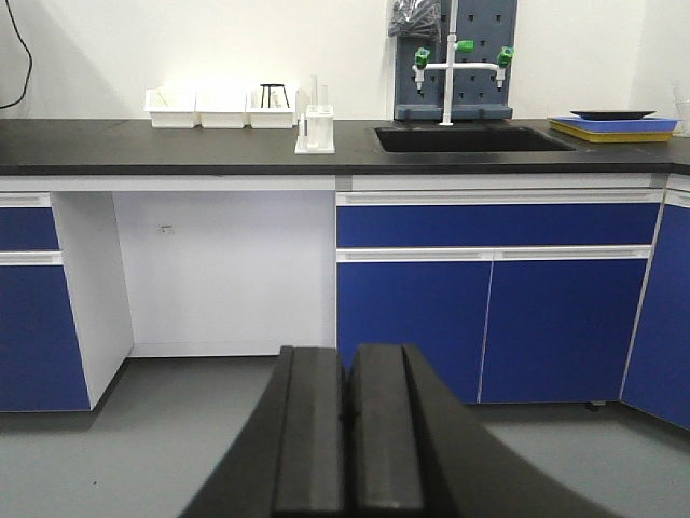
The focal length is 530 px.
Query: Which is farther from the spot the photo was taken from, the spot at (540,38) or the spot at (591,206)? Answer in a sentence.
Result: The spot at (540,38) is further away.
Query: Depth estimate for the spot at (680,267), please. Tell me briefly.
Result: Maybe 1.30 m.
Query: Guess how far the spot at (452,139) is from the lens. Tell me briefly.
Result: 1.74 m or so.
Query: Estimate the camera's range to the spot at (361,186). Tell me briefly.
Result: Close to 1.26 m.
